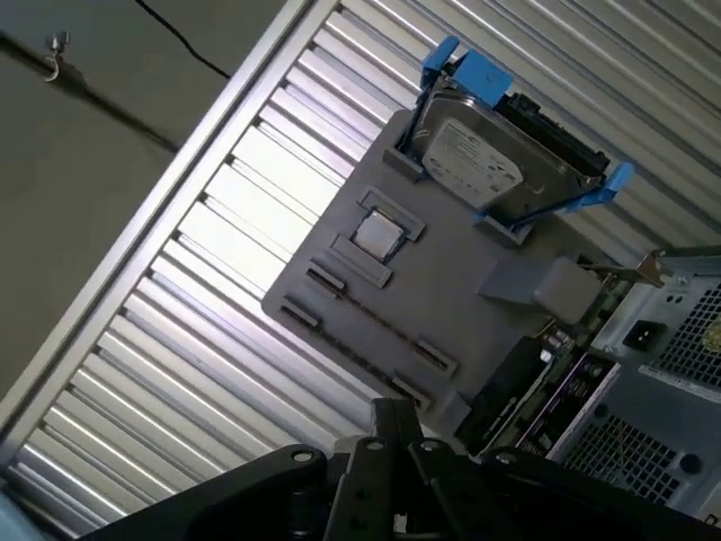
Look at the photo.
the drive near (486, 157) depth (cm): 26
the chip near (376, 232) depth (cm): 36
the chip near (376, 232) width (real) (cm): 4
